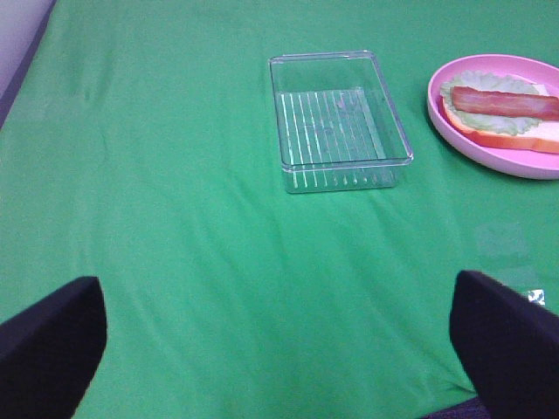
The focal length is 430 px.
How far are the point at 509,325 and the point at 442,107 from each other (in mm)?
463

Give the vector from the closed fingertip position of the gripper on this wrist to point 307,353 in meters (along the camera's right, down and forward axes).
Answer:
(0.025, 0.102, 0.234)

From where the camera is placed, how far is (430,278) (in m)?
0.398

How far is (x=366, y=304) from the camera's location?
1.252 feet

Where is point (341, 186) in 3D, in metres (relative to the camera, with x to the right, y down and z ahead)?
(0.069, -0.004, 0.462)

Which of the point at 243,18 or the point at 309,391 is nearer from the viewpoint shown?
the point at 309,391

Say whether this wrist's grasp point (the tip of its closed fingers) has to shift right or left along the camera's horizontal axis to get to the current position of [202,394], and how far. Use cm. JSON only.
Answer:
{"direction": "left", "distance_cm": 5.8}

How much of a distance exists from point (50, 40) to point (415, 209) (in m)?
0.568

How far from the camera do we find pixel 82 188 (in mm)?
464

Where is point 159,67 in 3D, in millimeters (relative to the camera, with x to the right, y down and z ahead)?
(-165, -171, 603)

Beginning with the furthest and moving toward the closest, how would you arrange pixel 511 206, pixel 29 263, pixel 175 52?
1. pixel 175 52
2. pixel 511 206
3. pixel 29 263

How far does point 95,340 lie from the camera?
114 millimetres

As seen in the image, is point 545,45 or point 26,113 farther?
point 545,45

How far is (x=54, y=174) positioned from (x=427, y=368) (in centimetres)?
41.8

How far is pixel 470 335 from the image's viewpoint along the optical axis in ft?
0.365

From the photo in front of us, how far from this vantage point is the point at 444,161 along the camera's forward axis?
492 mm

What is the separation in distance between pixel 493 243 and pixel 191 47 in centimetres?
47.5

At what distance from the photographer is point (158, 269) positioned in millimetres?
402

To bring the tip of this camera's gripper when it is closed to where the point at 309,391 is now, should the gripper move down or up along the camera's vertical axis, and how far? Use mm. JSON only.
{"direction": "down", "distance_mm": 124}

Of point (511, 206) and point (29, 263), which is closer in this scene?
point (29, 263)

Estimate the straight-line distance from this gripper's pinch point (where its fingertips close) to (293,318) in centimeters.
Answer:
26.5

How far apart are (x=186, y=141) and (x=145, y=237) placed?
0.136 meters

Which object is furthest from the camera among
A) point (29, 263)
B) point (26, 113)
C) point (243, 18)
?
point (243, 18)

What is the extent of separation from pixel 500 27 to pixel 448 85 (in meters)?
0.225

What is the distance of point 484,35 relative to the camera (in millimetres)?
658

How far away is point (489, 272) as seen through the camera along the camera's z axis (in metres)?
0.403

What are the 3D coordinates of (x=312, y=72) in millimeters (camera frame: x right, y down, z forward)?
(44, -153, 557)
